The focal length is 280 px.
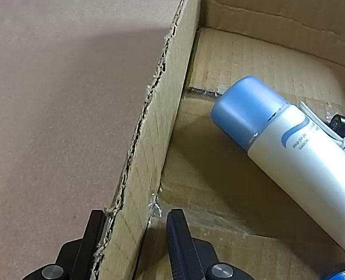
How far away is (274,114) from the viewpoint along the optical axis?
13.7cm

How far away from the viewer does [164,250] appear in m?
0.12

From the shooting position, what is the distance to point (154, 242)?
12.5cm

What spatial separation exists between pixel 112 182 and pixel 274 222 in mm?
87

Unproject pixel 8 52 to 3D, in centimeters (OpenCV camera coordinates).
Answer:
(-13.4, -7.5, 19.9)

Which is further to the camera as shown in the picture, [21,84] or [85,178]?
[21,84]

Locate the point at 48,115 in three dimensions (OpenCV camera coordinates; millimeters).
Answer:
(-78, -16, 166)

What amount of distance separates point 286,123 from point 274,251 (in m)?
0.06

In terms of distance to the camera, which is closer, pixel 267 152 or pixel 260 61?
pixel 267 152

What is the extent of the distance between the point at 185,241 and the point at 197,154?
6.5 cm

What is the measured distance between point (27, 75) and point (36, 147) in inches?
2.66

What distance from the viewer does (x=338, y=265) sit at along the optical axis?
12.0 centimetres

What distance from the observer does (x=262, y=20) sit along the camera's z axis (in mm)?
210

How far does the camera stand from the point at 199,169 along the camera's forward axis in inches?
5.86

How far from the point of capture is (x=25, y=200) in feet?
0.44

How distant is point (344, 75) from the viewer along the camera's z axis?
0.680 ft

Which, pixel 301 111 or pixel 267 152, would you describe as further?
pixel 301 111

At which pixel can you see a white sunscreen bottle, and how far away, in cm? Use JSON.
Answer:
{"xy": [321, 171], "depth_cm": 12.2}
